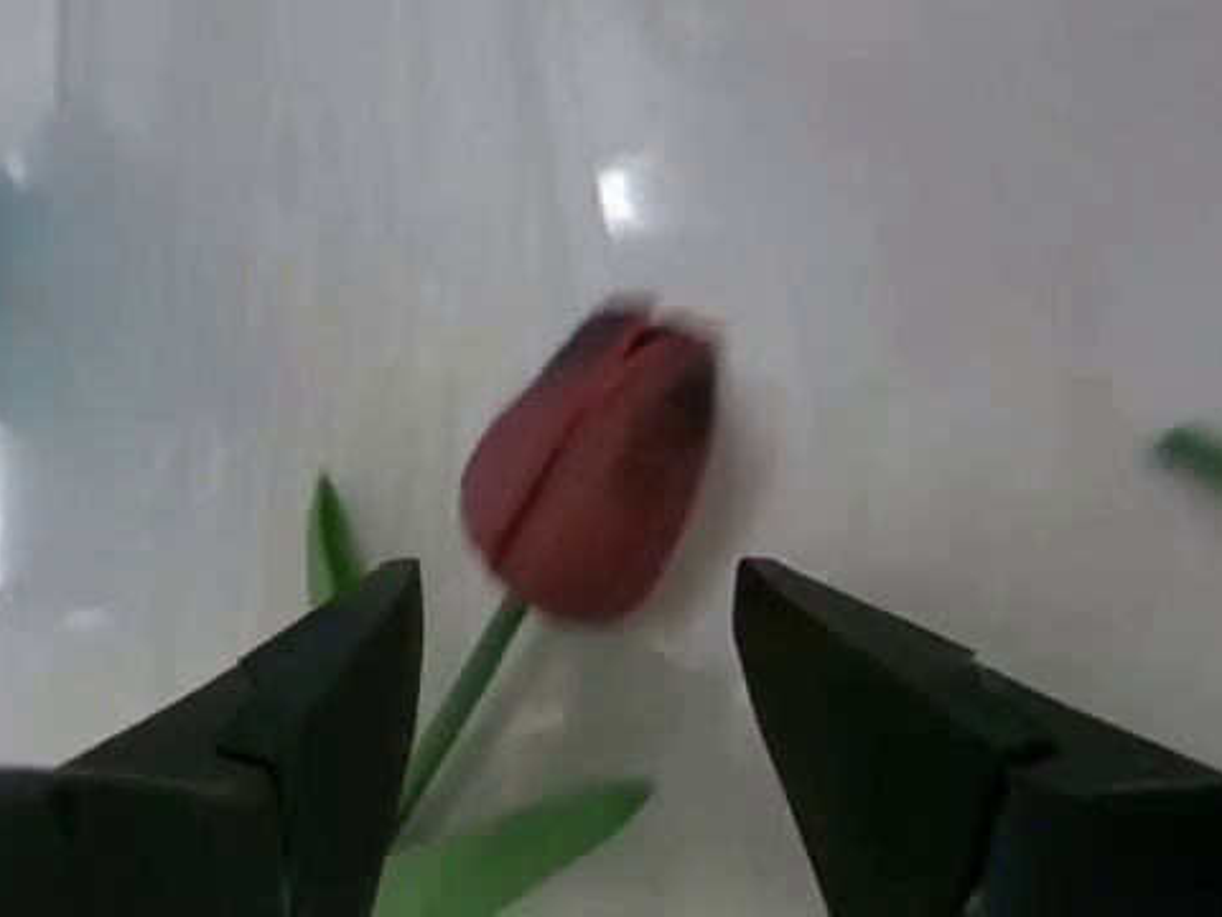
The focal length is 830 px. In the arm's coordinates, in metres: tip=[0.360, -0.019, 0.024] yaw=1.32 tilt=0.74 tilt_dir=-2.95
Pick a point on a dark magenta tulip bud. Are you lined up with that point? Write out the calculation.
Dark magenta tulip bud: pixel (584, 472)
Going straight down, the gripper lands at: (610, 622)
Gap right in the image ≈ 0.001 m
Gap up in the image ≈ 0.018 m
Image right, in the arm's axes = (cos(yaw), sin(yaw)) = (cos(1.32), sin(1.32)) = (0.248, 0.969)
Image up, in the arm's axes = (-sin(yaw), cos(yaw)) = (-0.969, 0.248)
Move = gap right × image right + gap up × image up = 0.001 × (0.248, 0.969) + 0.018 × (-0.969, 0.248) = (-0.017, 0.005) m
Goal = tip + move = (0.360, -0.019) + (-0.017, 0.005) = (0.343, -0.014) m
Length of the move = √((-0.017)² + 0.005²) = 0.018 m
Lined up (within 0.02 m)? 0.018 < 0.02, so yes
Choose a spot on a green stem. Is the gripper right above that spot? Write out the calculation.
Green stem: pixel (431, 750)
Going straight down, the gripper lands at: (610, 622)
Gap right in the image ≈ -0.038 m
Gap up in the image ≈ -0.019 m
Image right, in the arm's axes = (cos(yaw), sin(yaw)) = (cos(1.32), sin(1.32)) = (0.248, 0.969)
Image up, in the arm's axes = (-sin(yaw), cos(yaw)) = (-0.969, 0.248)
Move = gap right × image right + gap up × image up = -0.038 × (0.248, 0.969) + (-0.019) × (-0.969, 0.248) = (0.009, -0.042) m
Goal = tip + move = (0.360, -0.019) + (0.009, -0.042) = (0.369, -0.061) m
Length of the move = √(0.009² + (-0.042)²) = 0.043 m
Lined up (within 0.02 m)? 0.043 ≥ 0.02, so no
